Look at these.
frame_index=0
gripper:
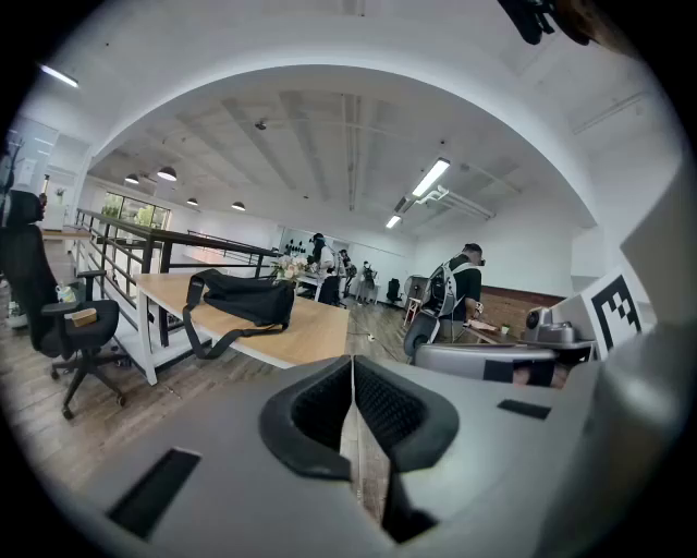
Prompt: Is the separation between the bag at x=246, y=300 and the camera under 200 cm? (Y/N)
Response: Y

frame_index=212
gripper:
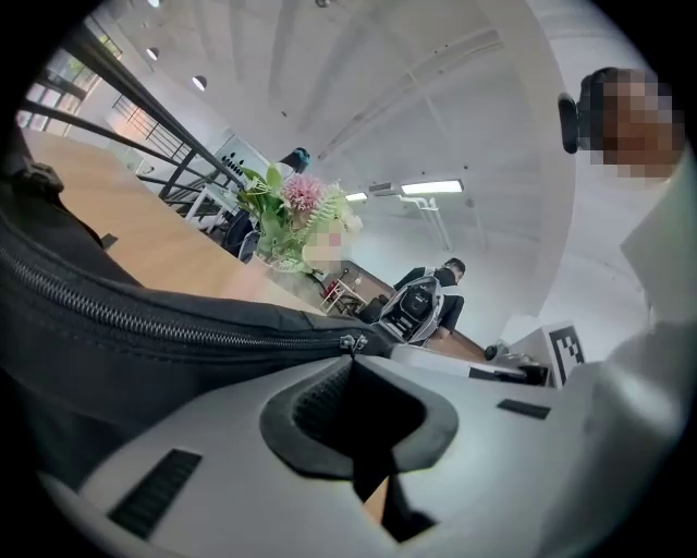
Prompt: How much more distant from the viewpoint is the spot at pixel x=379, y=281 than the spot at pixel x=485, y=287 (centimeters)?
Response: Approximately 155 cm

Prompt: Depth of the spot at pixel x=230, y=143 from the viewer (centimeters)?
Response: Approximately 408 cm

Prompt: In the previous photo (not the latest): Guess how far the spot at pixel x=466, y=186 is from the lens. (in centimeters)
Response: Approximately 254 cm

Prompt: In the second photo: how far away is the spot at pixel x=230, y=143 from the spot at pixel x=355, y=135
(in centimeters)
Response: Approximately 476 cm

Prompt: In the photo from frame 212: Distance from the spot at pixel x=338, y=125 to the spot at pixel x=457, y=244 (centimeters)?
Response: Approximately 391 cm

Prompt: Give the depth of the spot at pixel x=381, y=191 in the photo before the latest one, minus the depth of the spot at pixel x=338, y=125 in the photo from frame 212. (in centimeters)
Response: 125 cm

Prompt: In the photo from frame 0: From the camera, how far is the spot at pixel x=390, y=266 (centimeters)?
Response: Approximately 563 cm

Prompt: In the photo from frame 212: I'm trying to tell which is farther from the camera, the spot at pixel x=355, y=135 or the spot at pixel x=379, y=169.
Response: The spot at pixel x=379, y=169

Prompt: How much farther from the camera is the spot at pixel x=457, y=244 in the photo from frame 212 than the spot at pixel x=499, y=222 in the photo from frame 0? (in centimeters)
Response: 88 cm

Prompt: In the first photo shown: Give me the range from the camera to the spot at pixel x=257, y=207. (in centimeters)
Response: Approximately 538 cm

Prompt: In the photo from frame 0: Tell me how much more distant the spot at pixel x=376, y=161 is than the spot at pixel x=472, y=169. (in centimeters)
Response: Approximately 107 cm

